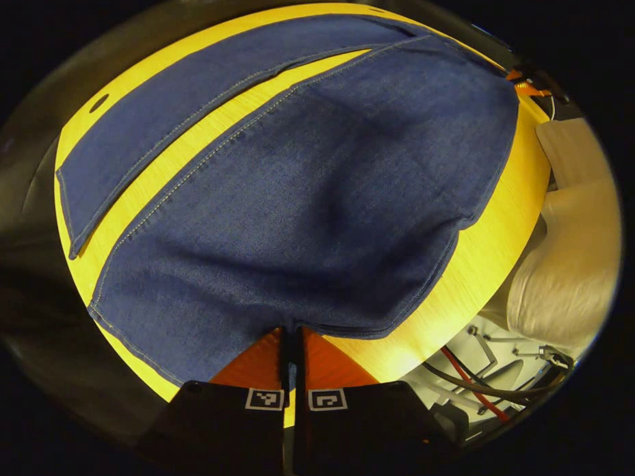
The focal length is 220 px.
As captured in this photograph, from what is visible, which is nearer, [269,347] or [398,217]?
[269,347]

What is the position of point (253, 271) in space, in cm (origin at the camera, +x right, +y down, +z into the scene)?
(-3.9, 2.4, 12.9)

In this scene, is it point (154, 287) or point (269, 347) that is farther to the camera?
point (154, 287)

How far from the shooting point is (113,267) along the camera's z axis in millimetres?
123

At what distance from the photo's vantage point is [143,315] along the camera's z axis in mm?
120

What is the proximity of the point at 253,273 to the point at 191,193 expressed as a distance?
7.7 cm

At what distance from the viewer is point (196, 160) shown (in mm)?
135

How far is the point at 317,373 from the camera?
78 mm

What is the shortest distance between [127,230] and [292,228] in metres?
0.137

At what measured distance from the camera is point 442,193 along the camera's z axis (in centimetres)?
13.5

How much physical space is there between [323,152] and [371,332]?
0.445ft

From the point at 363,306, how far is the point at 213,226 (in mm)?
111

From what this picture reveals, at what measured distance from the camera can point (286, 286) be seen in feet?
0.421

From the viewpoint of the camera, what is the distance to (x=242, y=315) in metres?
0.124

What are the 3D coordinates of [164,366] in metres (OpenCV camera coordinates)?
(-0.119, 0.118, 0.114)

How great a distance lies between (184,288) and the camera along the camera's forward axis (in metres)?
0.125

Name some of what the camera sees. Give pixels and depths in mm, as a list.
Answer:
- yellow wooden table [473,267]: 134 mm
